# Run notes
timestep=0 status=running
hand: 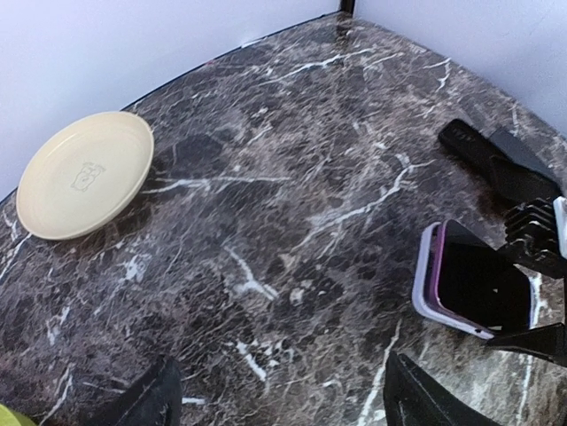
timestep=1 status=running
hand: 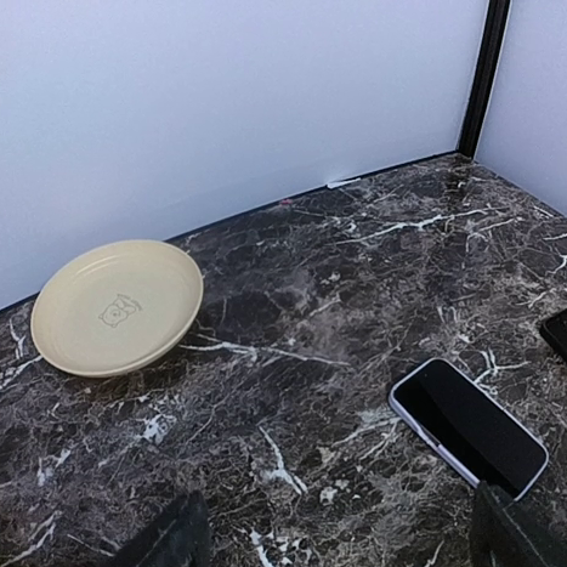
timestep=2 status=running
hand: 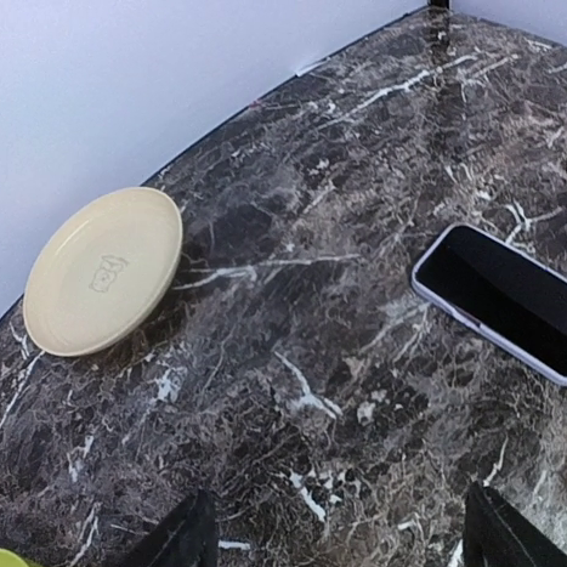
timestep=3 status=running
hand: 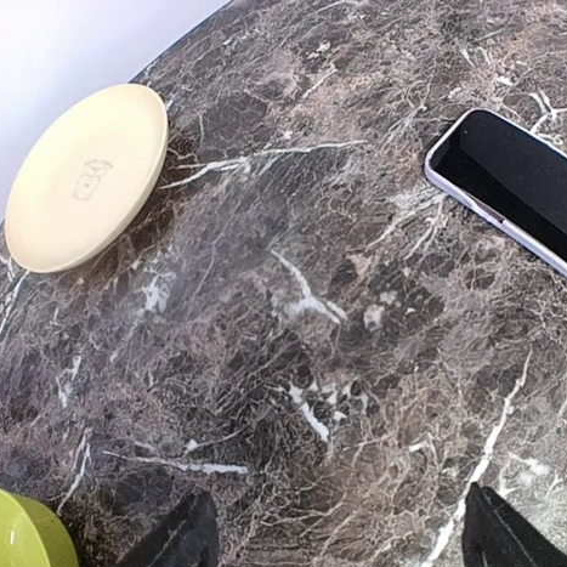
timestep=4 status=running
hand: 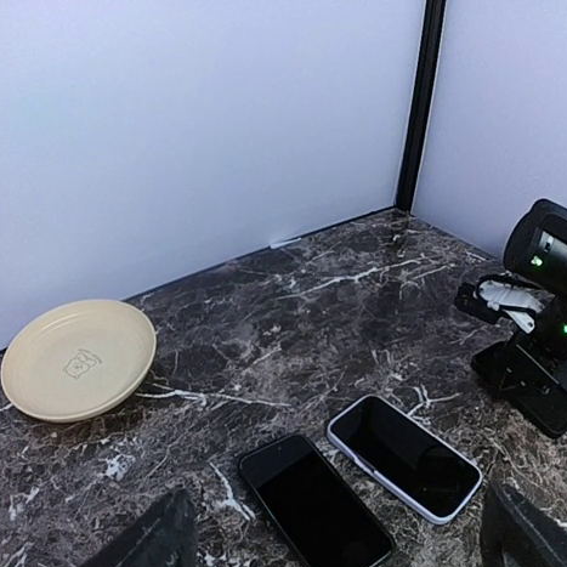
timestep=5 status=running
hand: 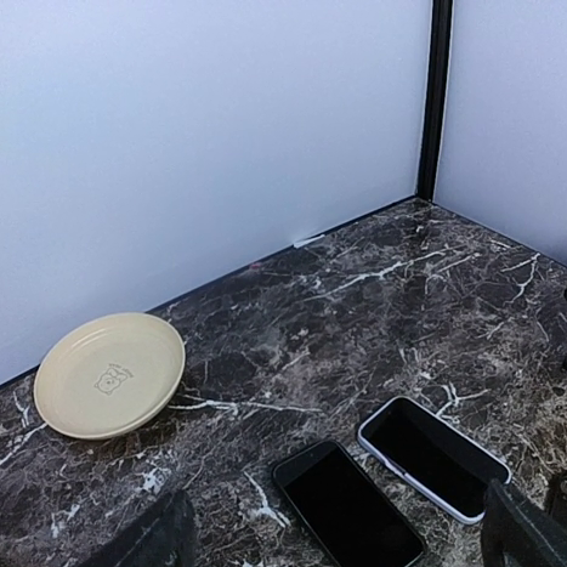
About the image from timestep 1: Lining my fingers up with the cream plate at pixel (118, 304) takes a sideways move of ten inches left.
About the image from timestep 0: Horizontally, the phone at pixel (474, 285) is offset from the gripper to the right.
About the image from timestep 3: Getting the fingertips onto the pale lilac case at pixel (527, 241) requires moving five inches right, one inch up and seven inches forward.
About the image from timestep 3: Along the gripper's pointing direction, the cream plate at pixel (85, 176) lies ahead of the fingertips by twelve inches.
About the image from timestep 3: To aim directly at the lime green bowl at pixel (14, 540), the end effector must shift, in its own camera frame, down.
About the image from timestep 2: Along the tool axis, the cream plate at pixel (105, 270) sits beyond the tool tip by twelve inches.
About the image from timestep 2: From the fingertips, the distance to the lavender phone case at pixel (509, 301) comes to nine inches.
